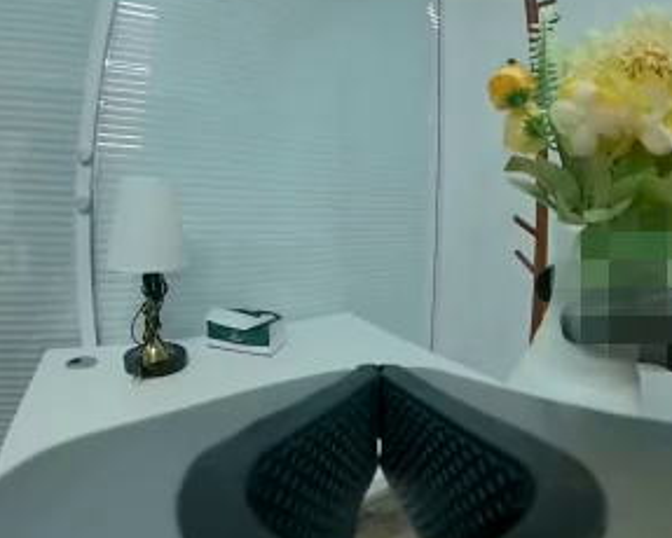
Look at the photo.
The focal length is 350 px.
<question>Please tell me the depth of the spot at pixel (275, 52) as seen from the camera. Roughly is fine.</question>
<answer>81 cm</answer>
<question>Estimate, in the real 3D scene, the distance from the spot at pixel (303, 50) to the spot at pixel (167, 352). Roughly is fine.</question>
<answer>81 cm</answer>
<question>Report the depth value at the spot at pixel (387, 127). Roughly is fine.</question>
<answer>102 cm</answer>
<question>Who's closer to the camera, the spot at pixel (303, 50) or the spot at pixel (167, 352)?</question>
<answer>the spot at pixel (167, 352)</answer>
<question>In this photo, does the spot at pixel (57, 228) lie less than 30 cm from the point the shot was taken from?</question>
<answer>no</answer>
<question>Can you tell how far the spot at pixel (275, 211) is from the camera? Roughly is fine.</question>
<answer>90 cm</answer>
